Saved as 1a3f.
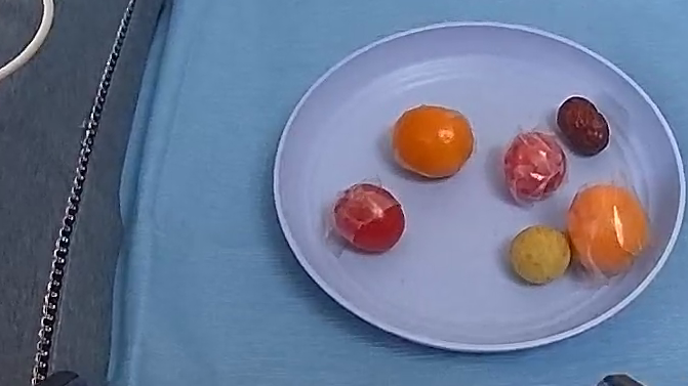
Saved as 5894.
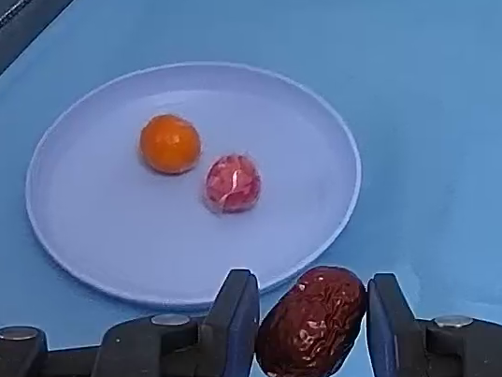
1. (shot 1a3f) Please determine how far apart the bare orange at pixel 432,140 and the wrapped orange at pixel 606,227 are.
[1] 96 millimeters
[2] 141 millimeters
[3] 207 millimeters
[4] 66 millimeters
1
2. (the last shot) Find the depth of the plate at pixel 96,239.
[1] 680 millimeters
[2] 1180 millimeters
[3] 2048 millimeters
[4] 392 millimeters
4
